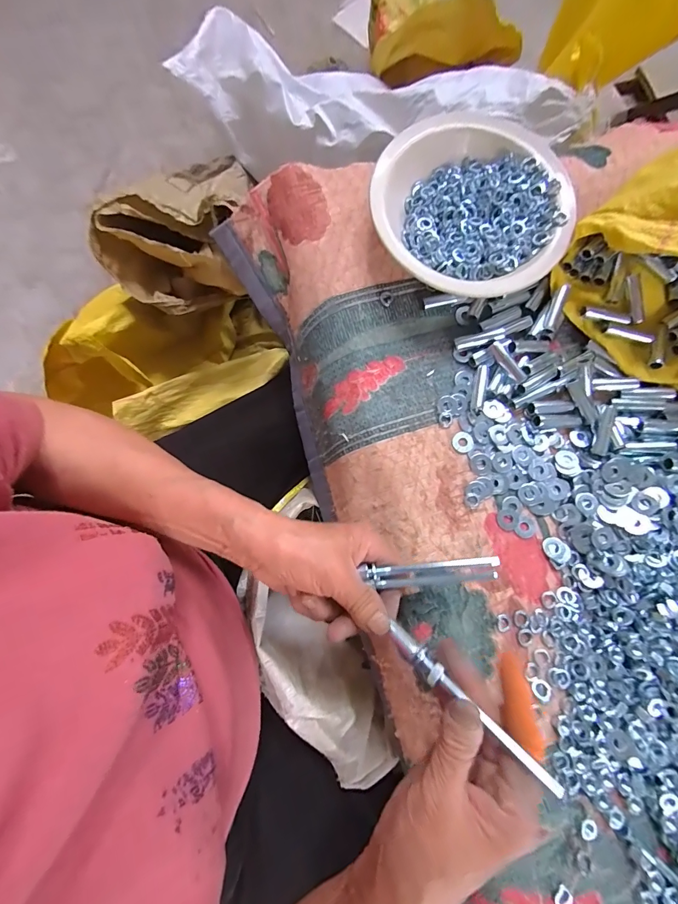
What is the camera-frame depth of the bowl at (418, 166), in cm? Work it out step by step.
Opposite edges: (369, 204), (576, 204)
Actual span across the view ~ 18.9 cm
Apparent span = 576 - 369 = 207 px
Focal length ~ 380 px
Depth = focal length * actual span / apparent span = 380 * 18.9 / 207 = 34.7 cm
